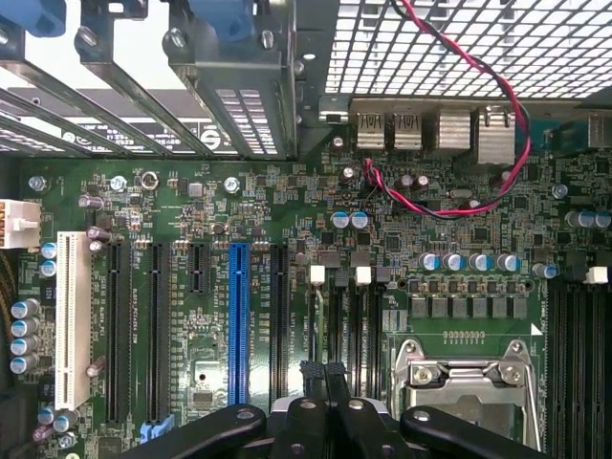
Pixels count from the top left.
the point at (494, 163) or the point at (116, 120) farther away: The point at (494, 163)
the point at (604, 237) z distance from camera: 198 mm
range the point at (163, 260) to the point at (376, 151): 120 mm
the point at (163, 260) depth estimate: 190 mm
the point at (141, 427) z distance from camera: 183 mm
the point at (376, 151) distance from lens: 186 mm
